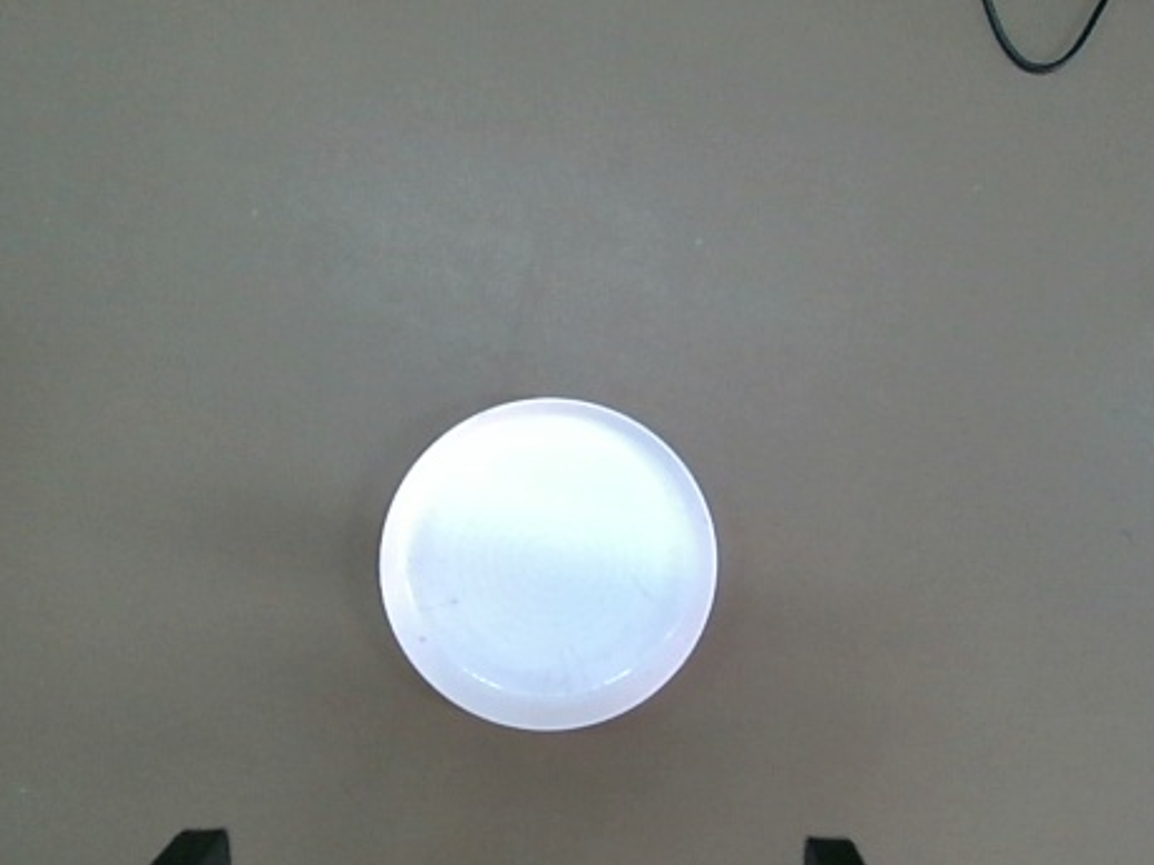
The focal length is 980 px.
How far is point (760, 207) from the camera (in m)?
0.537
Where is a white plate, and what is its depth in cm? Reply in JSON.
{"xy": [546, 534], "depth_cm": 54.6}
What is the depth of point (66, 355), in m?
0.524
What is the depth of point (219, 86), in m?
0.513
